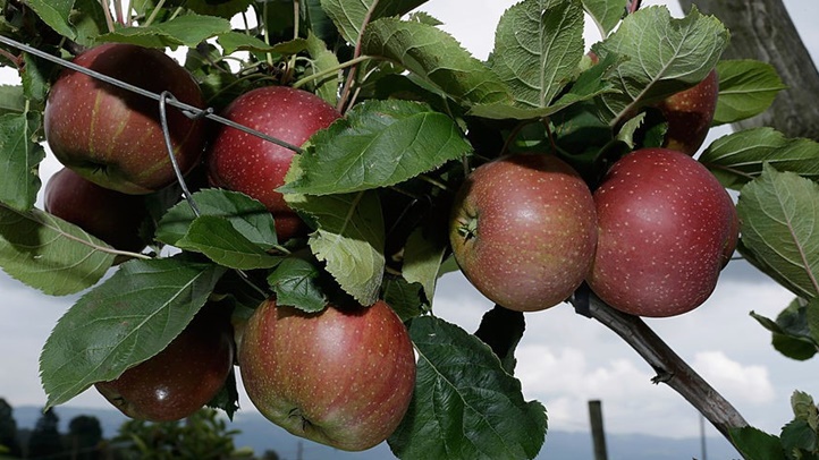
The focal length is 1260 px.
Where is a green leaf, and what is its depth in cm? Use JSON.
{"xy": [377, 147], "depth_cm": 54.0}
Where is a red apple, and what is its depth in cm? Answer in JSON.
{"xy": [330, 372], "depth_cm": 57.4}
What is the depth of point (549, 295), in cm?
58.2
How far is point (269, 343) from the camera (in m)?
0.58
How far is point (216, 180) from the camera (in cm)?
61.2
